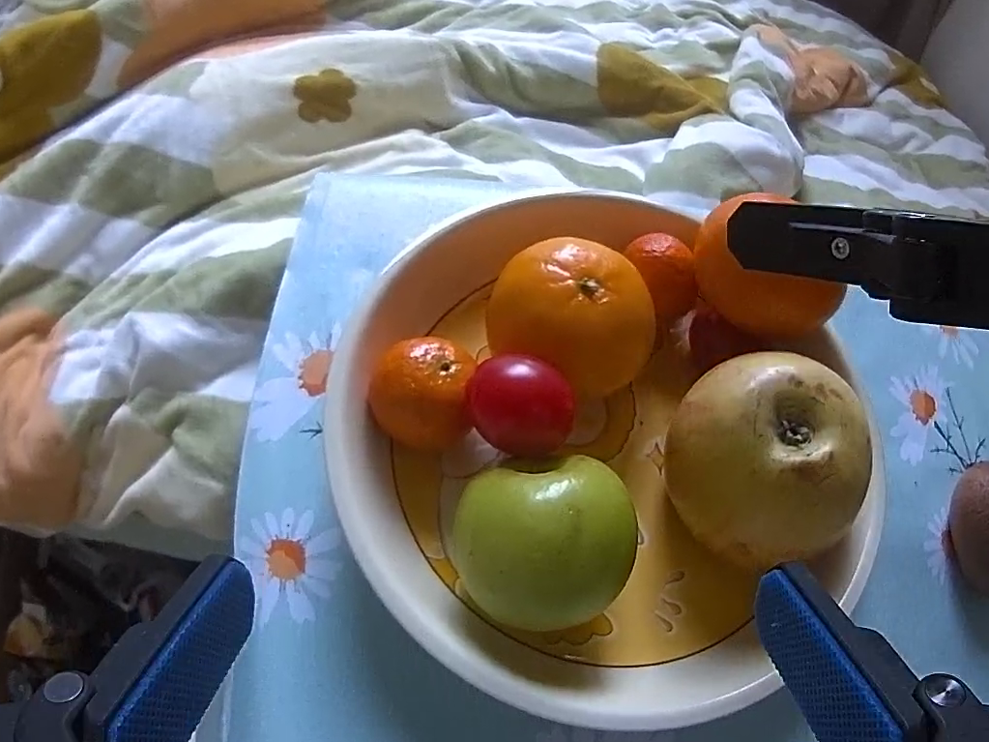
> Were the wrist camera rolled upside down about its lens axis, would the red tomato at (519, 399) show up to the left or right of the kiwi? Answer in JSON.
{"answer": "right"}
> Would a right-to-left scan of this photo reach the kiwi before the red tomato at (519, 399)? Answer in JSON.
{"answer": "yes"}
